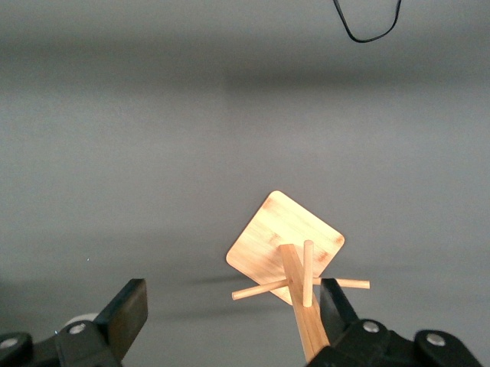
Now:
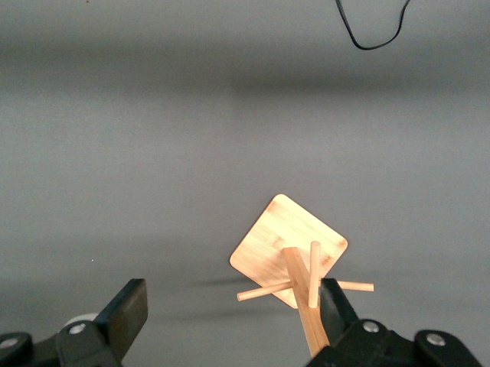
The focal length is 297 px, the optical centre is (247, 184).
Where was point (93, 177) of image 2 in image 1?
[86, 176]
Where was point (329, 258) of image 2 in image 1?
[326, 254]
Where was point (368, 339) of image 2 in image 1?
on the gripper
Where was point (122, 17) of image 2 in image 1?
[112, 12]
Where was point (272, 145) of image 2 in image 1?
[267, 141]
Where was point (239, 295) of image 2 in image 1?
[234, 294]
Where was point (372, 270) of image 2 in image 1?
[369, 266]
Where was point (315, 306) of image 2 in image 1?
[309, 306]
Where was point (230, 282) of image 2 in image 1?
[227, 280]
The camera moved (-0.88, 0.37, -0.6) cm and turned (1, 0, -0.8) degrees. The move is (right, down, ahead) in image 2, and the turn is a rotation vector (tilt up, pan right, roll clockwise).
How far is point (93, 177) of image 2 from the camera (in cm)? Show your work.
Same point in image 1: (86, 176)
Lens distortion: small
With the camera's turn undone = (86, 176) rotated by (-1, 0, 0.8) degrees = (86, 179)
Parallax in x = 86 - 93 = -7 px, too small to triangulate
Depth by eye ≈ 54.5 cm
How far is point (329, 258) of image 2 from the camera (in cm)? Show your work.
Same point in image 1: (326, 254)
Lens distortion: small
With the camera's turn undone = (326, 254) rotated by (-1, 0, 0.8) degrees = (325, 261)
Parallax in x = 325 - 329 = -4 px, too small to triangulate
Depth by eye ≈ 53.8 cm
